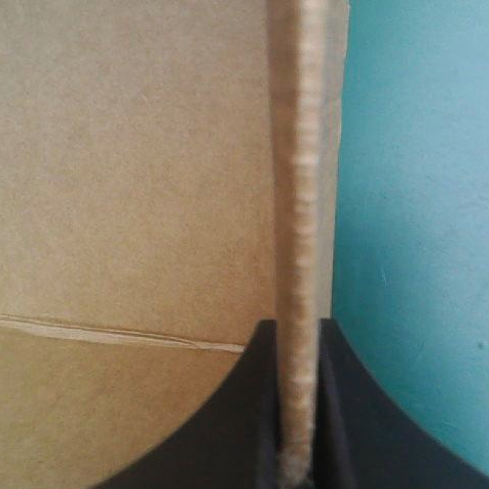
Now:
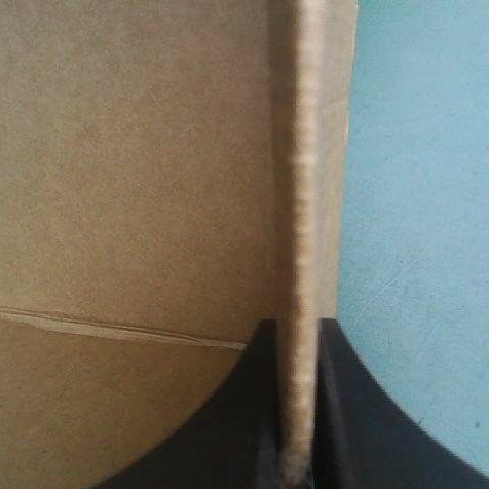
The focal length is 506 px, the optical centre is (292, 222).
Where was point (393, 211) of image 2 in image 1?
[374, 153]
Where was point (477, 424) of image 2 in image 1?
[480, 345]
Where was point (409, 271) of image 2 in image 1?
[395, 208]
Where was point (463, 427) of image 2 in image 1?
[466, 350]
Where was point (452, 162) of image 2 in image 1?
[427, 97]
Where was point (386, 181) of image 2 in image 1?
[364, 127]
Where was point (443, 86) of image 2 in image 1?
[410, 27]
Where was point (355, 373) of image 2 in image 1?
on the gripper
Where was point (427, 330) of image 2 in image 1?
[419, 260]
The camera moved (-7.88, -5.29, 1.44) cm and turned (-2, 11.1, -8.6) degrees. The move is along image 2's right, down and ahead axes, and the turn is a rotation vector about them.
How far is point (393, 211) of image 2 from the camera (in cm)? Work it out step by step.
Same point in image 1: (374, 153)
Lens distortion: small
With the camera's turn undone = (374, 153) rotated by (2, -11.1, 8.6) degrees = (286, 142)
Parallax in x = 286 - 393 = -107 px
Pixels from centre = 286 - 292 = -6 px
Depth = (focal length × move right - pixels from centre × move ahead) / parallax = (506 × (-7.88) - (-6) × 1.44) / (-107) = (-3987.28 - (-8.64)) / (-107) = -3978.64 / (-107) = 37.2 cm
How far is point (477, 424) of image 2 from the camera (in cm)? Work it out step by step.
Same point in image 1: (480, 345)
Lens distortion: small
With the camera's turn undone = (480, 345) rotated by (2, -11.1, 8.6) degrees = (356, 339)
Parallax in x = 356 - 477 = -121 px
Pixels from centre = 356 - 292 = 64 px
Depth = (focal length × move right - pixels from centre × move ahead) / parallax = (506 × (-7.88) - 64 × 1.44) / (-121) = (-3987.28 - 92.16) / (-121) = -4079.44 / (-121) = 33.7 cm
